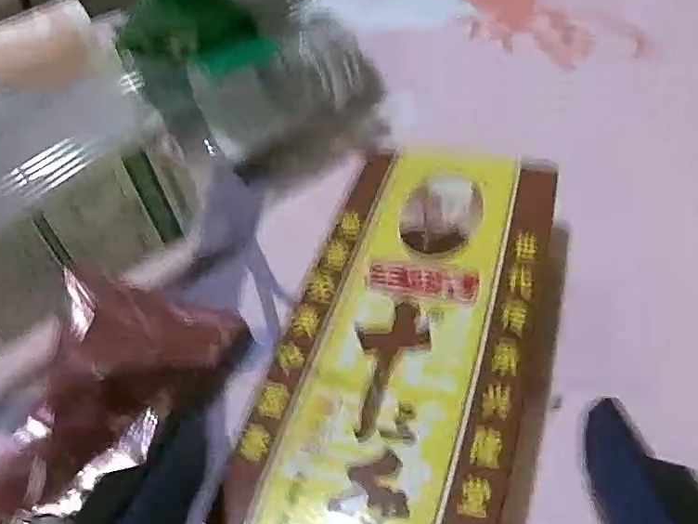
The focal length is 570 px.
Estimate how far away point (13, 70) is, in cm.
23.1
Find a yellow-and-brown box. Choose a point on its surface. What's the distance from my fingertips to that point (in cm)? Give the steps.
Where the fingertips would meet: pixel (398, 426), depth ~ 12.9 cm
Yellow-and-brown box: pixel (369, 469), depth ~ 11.0 cm
Forward = object depth - fingertip depth = 11.0 - 12.9 = -1.9 cm
Right of the fingertips ~ -0.6 cm
Down from the fingertips ~ 0.4 cm
Distance = sqrt(forward**2 + right**2 + down**2) = sqrt((-1.9)**2 + (-0.6)**2 + 0.4**2) = 2.0 cm
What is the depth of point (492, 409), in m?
0.12
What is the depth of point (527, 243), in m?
0.14
